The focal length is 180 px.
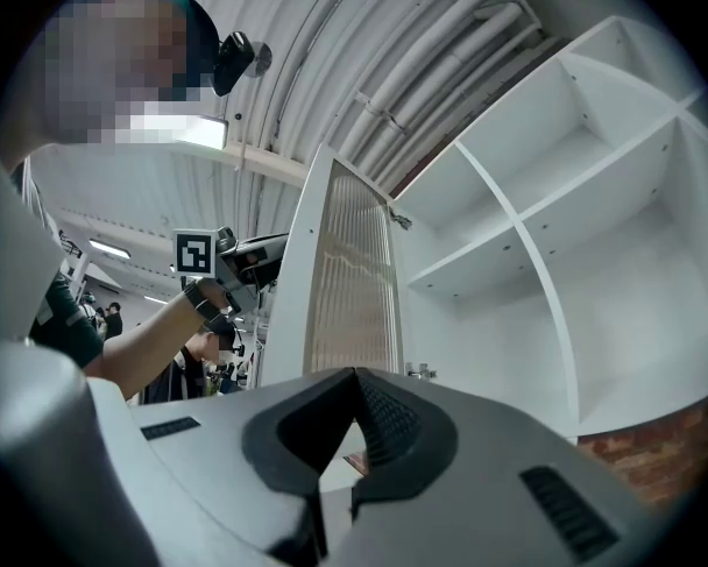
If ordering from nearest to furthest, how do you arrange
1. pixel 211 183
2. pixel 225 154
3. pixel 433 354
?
pixel 433 354 < pixel 225 154 < pixel 211 183

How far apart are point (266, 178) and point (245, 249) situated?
167.0cm

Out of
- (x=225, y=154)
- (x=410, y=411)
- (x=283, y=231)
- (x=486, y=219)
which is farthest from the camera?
(x=283, y=231)

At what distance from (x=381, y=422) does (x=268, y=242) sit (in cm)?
26.2

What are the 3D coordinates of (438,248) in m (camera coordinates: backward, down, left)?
(-0.591, -0.127, -0.304)

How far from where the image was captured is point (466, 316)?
1.530ft

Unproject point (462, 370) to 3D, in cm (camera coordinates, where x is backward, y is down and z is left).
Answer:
(-40.3, 23.9, -29.6)

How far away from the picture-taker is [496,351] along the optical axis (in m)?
0.366

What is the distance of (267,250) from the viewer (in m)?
0.251

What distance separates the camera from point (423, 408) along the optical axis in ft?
0.197

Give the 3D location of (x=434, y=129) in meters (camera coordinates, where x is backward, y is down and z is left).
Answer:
(-0.790, -0.917, -0.476)

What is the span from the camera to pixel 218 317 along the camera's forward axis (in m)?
0.258

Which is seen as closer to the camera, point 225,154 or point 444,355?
point 444,355

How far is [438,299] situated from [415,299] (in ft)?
0.330

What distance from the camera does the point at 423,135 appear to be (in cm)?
79.2

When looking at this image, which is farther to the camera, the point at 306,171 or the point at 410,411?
the point at 306,171

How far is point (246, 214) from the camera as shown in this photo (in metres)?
1.766

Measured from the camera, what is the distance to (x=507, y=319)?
0.364 m

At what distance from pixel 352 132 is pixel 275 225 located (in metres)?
1.506

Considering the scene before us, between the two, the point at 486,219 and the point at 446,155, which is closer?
the point at 446,155

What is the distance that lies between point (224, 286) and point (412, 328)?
366 mm

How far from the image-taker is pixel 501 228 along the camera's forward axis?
0.241m
